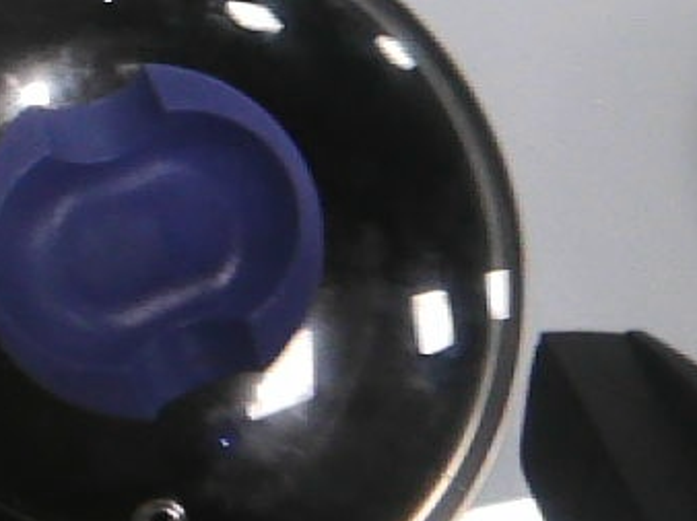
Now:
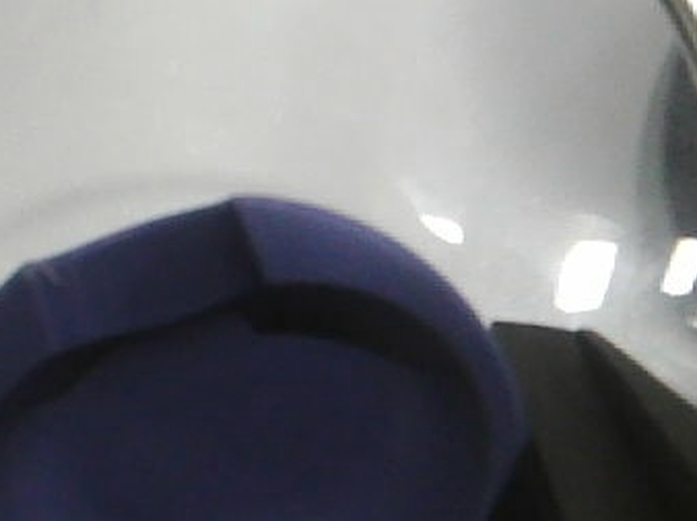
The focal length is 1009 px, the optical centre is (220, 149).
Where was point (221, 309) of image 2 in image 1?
moved
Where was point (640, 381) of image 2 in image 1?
on the gripper
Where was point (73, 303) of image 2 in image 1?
on the gripper
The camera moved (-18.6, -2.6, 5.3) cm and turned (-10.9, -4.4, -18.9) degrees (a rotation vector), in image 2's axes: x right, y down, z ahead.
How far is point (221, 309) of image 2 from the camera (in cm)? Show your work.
Same point in image 1: it moved, so can't triangulate
Estimated depth ≈ 8.3 cm
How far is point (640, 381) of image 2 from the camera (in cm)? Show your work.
Same point in image 1: it moves with the camera, so can't triangulate
Estimated depth ≈ 9.4 cm
